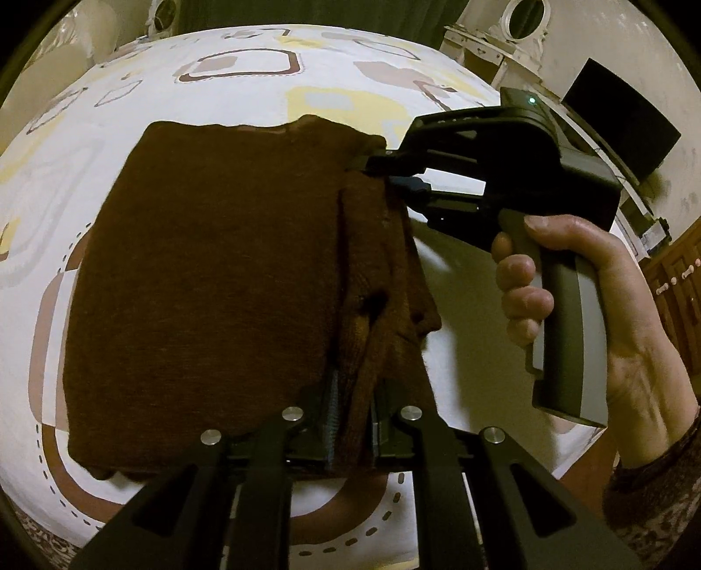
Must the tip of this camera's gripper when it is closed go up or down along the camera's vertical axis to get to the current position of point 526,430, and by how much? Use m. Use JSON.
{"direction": "down", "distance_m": 0.054}

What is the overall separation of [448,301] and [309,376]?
100mm

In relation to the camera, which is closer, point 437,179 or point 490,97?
point 437,179

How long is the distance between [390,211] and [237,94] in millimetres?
313

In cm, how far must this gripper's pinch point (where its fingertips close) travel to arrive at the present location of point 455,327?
6.9

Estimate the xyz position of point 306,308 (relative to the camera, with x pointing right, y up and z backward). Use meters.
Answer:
(-0.022, -0.006, -0.122)

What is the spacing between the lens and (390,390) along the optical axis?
0.092 metres

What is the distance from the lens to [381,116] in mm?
273

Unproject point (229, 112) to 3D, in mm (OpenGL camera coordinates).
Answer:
(-146, 216, -236)

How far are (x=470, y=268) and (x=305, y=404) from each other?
15.2 cm

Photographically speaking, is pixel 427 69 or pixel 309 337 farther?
pixel 427 69

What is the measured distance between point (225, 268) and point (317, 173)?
8.2cm

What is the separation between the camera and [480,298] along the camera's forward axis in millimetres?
171

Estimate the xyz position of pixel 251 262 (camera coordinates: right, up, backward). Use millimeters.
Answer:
(-51, 16, -126)

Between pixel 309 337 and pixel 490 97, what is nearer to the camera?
pixel 309 337

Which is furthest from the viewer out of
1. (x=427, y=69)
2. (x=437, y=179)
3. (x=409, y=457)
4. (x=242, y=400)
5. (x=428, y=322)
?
(x=427, y=69)

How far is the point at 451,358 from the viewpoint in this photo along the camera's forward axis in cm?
14.5

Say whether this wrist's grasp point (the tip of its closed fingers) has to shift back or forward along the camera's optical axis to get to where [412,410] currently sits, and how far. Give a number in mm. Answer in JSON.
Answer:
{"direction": "back", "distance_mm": 51}

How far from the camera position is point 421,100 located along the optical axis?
0.331m

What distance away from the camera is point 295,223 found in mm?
139

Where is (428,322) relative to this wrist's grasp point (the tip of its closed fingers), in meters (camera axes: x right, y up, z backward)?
(0.040, 0.020, -0.010)

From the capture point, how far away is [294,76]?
308 millimetres

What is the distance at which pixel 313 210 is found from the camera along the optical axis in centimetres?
14.3

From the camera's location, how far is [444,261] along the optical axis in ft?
0.586

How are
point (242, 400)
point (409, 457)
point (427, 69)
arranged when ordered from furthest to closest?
1. point (427, 69)
2. point (242, 400)
3. point (409, 457)

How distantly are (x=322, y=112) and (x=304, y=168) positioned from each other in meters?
0.161
